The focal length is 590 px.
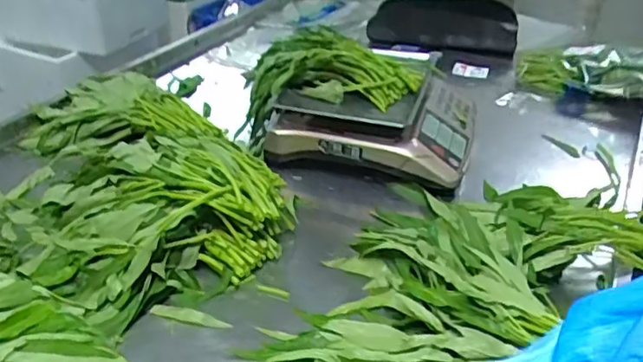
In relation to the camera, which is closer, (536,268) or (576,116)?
(536,268)

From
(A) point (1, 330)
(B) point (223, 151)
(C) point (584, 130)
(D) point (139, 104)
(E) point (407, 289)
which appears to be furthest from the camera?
(C) point (584, 130)

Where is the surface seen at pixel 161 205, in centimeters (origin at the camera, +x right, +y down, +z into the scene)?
(-21.1, 3.3, 78.3)

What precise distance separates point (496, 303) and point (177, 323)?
38.4cm

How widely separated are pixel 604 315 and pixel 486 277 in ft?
1.292

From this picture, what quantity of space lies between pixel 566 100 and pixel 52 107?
1085mm

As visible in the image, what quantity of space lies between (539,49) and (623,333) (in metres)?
1.343

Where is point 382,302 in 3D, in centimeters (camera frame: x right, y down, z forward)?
(7.9, 15.8, 77.0)

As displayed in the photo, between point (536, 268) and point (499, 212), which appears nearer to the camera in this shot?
point (536, 268)

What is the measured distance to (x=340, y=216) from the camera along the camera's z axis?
102.9cm

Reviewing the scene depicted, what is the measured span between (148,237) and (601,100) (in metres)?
1.050

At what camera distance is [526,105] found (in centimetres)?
134.3

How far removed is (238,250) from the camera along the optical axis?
803 millimetres

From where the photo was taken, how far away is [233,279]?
788 millimetres

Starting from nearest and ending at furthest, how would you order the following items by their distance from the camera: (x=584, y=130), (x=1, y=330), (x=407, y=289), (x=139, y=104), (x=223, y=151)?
1. (x=1, y=330)
2. (x=407, y=289)
3. (x=223, y=151)
4. (x=139, y=104)
5. (x=584, y=130)

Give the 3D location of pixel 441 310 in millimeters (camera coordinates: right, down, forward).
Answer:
(146, 157, 722)

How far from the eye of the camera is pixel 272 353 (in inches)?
27.44

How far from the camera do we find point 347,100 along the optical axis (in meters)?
0.979

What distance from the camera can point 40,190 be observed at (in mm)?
905

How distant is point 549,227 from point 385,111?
32.8 cm

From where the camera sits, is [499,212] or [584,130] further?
[584,130]

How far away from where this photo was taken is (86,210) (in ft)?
2.687

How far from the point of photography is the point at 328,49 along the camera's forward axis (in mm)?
976
